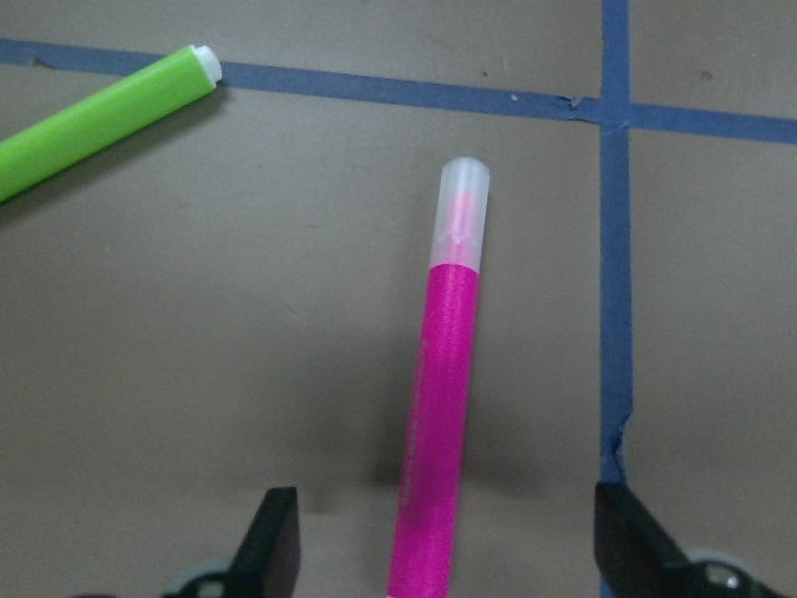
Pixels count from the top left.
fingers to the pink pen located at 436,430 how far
2.1 centimeters
